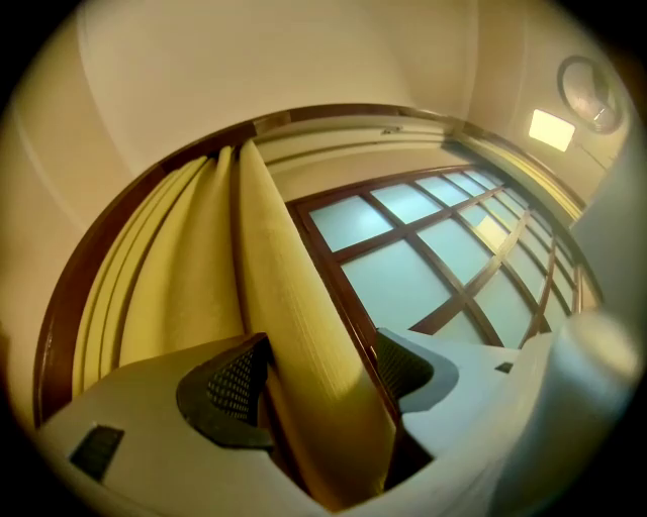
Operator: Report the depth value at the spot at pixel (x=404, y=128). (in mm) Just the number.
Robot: 856
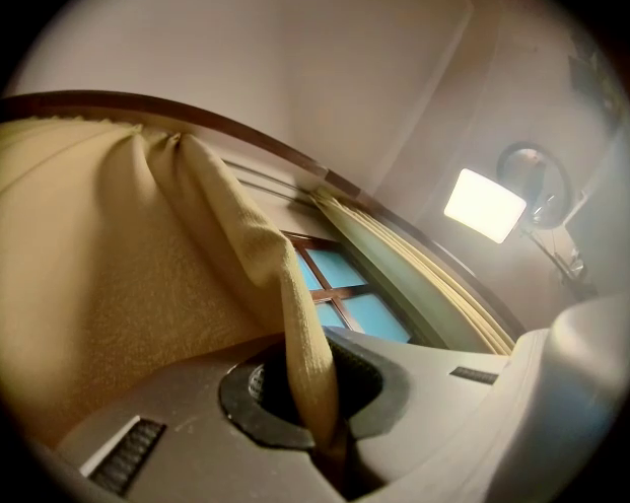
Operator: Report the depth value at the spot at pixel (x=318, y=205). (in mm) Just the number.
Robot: 843
